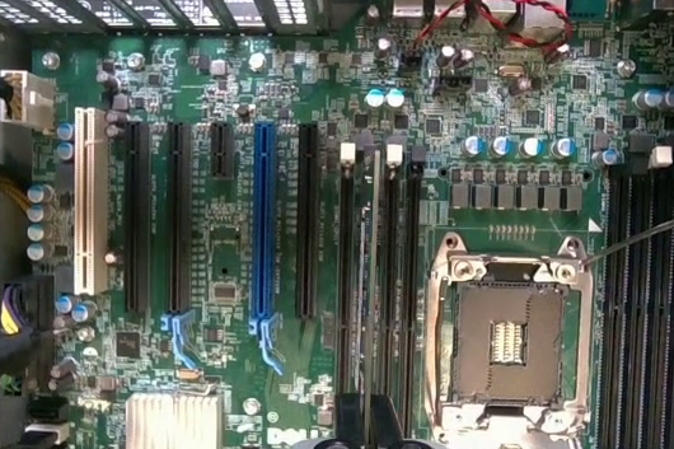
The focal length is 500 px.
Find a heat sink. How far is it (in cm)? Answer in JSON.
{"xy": [173, 431], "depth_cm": 23.6}
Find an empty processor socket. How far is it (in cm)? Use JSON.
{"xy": [509, 335], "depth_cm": 23.6}
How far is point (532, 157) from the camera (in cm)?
23.3
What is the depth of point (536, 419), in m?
0.237
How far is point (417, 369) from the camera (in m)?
0.239
